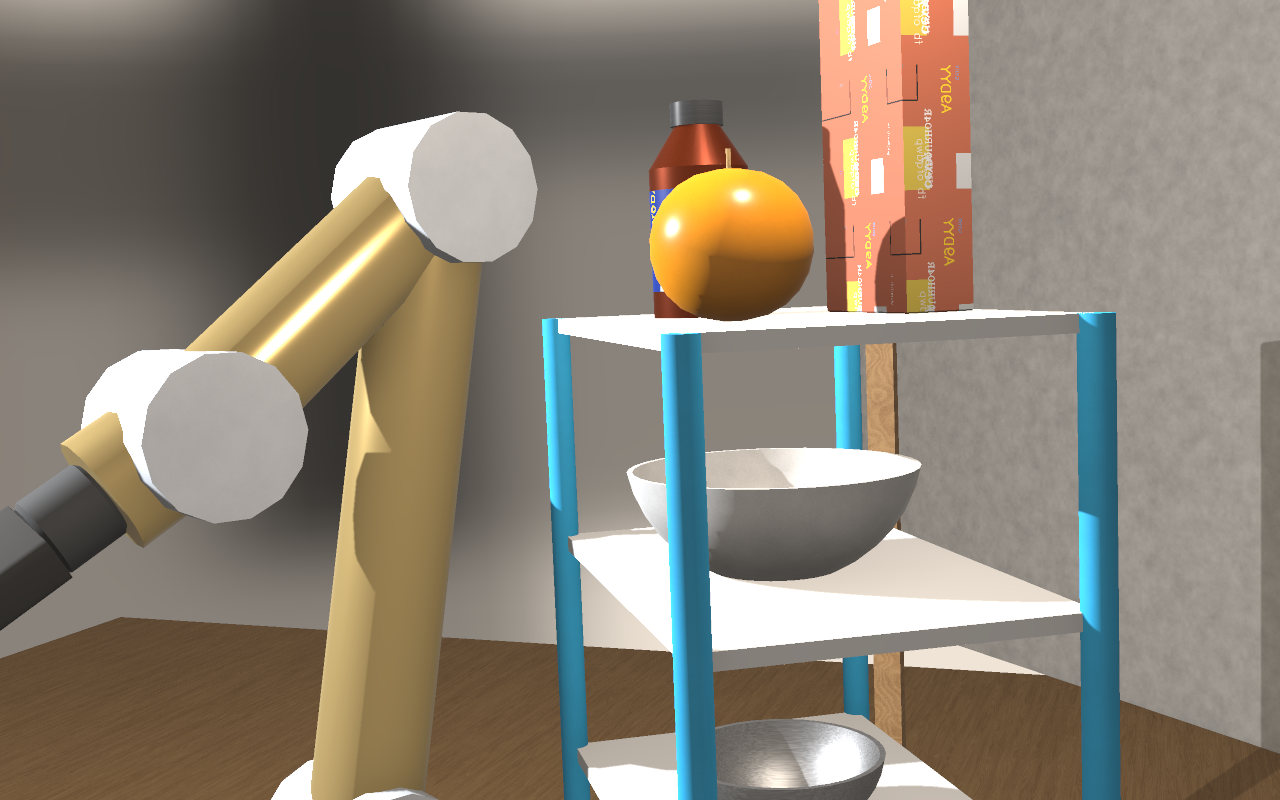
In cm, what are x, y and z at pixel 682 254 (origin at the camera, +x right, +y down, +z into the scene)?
(2.0, -7.0, 66.9)

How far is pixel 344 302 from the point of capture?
0.952m

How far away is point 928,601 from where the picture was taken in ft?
2.187

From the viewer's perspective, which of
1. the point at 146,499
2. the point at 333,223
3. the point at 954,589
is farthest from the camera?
the point at 333,223

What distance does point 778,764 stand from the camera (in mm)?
792

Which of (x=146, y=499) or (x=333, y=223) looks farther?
(x=333, y=223)

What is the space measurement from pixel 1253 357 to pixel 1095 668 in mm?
3863

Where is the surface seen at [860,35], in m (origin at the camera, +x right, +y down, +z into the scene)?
(0.115, -0.190, 0.729)

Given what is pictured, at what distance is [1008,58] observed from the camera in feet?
16.303

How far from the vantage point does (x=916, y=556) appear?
0.771m

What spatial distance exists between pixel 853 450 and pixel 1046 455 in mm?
4348

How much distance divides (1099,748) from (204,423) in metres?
0.552

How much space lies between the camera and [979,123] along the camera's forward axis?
202.04 inches

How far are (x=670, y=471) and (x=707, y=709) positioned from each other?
0.334 ft

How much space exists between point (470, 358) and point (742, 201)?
0.425m

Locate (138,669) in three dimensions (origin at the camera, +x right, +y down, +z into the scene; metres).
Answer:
(-2.007, 1.079, 5.598)

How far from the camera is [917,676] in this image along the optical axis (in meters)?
5.080

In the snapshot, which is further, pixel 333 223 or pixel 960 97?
pixel 333 223

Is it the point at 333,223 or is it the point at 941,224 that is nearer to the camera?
the point at 941,224

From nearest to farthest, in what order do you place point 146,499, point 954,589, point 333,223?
point 954,589 → point 146,499 → point 333,223

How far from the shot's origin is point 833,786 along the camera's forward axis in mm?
697

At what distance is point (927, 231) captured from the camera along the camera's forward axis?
70.3 centimetres

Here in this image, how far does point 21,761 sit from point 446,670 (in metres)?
1.534
